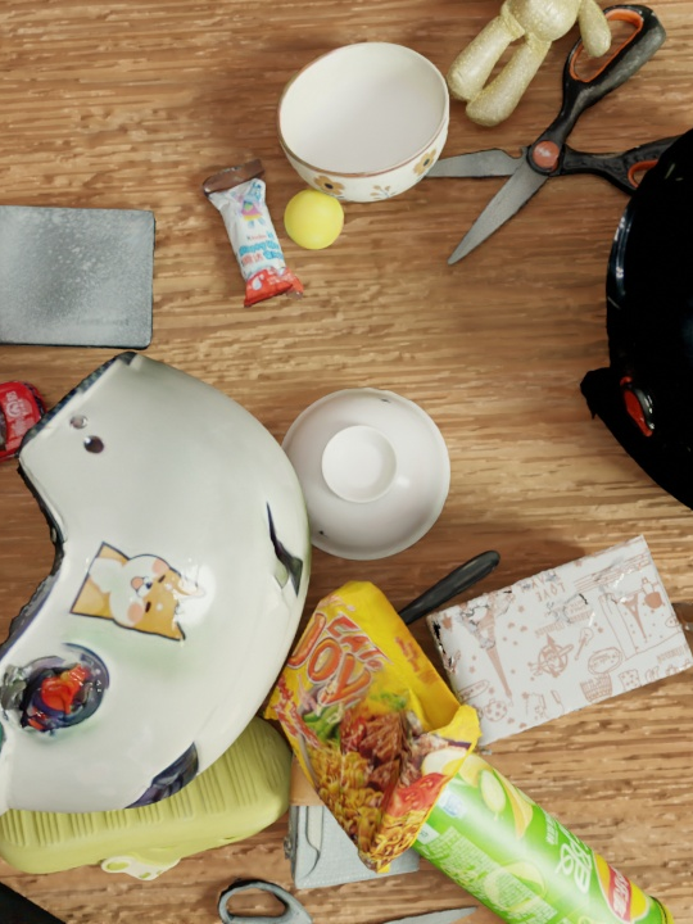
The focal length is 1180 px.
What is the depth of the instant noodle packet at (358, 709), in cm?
64.7
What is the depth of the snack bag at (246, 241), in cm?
80.6
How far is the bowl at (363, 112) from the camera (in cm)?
78.5
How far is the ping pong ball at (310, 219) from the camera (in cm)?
79.8
